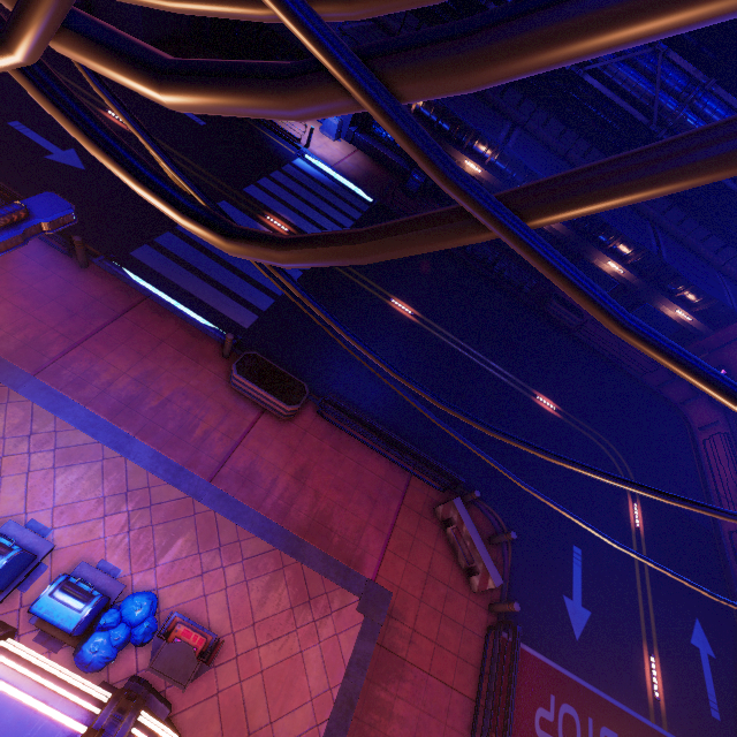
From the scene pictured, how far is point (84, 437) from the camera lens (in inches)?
347

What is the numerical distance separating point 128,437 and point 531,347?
17669 millimetres

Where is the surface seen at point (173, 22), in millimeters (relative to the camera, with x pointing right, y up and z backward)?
(-10528, 18664, -19875)

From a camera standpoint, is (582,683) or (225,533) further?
(582,683)

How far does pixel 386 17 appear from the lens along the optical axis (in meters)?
18.0

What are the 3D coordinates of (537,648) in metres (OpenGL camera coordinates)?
(4.90, -8.15, -10.71)

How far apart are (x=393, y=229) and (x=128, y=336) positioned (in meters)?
11.1

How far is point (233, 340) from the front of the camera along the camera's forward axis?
1184cm

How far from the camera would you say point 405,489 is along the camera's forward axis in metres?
11.5

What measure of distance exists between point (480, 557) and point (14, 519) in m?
11.0

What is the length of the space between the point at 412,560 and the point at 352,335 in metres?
9.60

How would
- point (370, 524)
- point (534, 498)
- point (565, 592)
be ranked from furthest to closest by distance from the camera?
point (534, 498) → point (565, 592) → point (370, 524)

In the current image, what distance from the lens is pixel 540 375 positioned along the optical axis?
59.1ft

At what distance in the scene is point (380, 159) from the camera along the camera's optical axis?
2256 centimetres

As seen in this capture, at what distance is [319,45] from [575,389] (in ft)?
67.0

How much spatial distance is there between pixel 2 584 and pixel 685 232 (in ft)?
93.6

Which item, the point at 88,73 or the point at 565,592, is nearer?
the point at 88,73

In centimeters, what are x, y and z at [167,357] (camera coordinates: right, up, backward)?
(-582, 32, -1068)

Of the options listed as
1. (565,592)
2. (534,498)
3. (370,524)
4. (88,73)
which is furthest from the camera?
(534,498)

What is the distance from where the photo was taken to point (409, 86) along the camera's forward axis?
4.22 ft

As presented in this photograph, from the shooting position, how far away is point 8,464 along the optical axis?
314 inches

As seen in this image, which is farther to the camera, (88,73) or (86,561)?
(86,561)

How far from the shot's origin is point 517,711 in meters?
9.62
